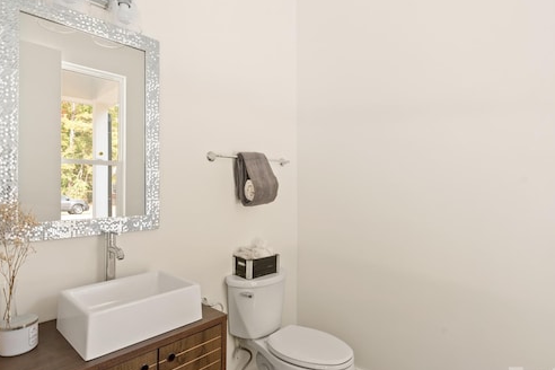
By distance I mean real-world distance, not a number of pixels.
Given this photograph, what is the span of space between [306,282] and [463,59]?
1.63 metres

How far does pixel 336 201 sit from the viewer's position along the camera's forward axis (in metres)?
2.17

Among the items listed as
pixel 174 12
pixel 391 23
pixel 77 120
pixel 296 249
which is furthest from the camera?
pixel 296 249

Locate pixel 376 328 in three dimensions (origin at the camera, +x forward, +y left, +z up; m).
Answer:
(2.00, -0.60, -0.88)

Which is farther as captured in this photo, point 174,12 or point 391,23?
point 391,23

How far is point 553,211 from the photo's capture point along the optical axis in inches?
59.3

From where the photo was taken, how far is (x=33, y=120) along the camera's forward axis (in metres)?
1.19

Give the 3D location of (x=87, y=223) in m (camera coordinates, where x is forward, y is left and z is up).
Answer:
(1.30, 0.78, -0.16)

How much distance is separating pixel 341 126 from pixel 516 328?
1.40 m

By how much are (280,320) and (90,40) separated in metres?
1.74

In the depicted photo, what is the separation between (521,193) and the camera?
1573 millimetres

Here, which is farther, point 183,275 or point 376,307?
point 376,307

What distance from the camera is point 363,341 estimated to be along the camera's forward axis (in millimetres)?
2048

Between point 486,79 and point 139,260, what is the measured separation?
74.4 inches

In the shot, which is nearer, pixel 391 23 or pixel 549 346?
pixel 549 346

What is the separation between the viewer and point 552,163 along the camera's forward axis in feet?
4.96

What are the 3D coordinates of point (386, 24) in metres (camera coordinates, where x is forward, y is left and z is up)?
(1.99, -0.64, 0.95)

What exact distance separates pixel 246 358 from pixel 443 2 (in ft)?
7.52

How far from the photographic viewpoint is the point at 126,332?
3.46 feet

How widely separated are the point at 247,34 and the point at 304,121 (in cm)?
68

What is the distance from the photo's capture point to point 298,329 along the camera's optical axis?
1.86 metres

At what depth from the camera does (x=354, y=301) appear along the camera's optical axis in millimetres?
2078

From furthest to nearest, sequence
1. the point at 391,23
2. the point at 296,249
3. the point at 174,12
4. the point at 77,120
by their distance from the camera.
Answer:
the point at 296,249 > the point at 391,23 > the point at 174,12 > the point at 77,120
